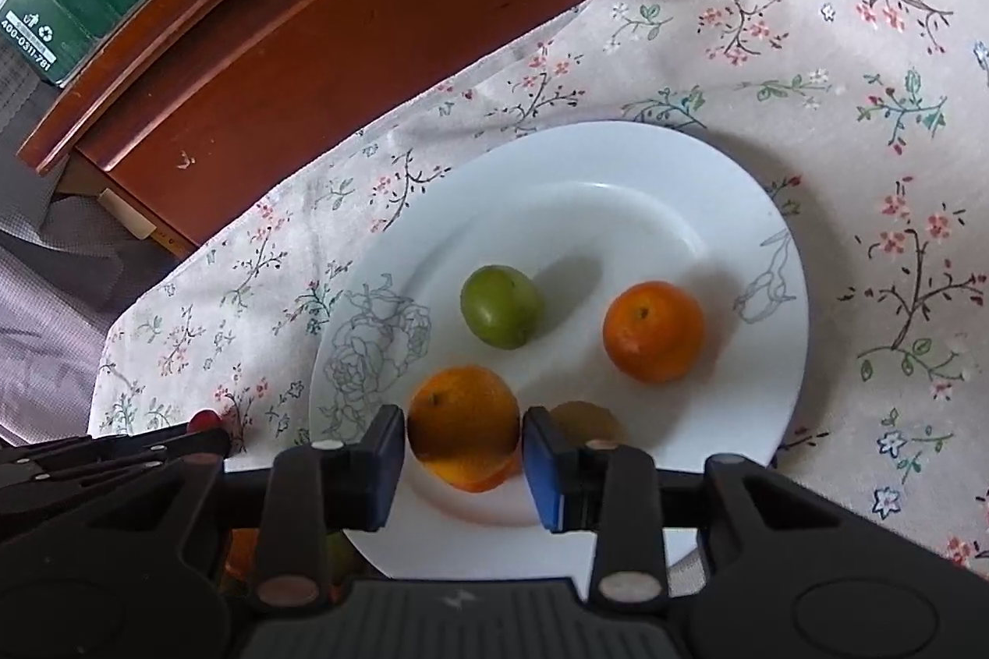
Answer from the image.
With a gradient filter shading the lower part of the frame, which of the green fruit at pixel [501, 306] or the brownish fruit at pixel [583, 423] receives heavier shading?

the brownish fruit

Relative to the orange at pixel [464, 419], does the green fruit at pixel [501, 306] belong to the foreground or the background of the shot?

the background

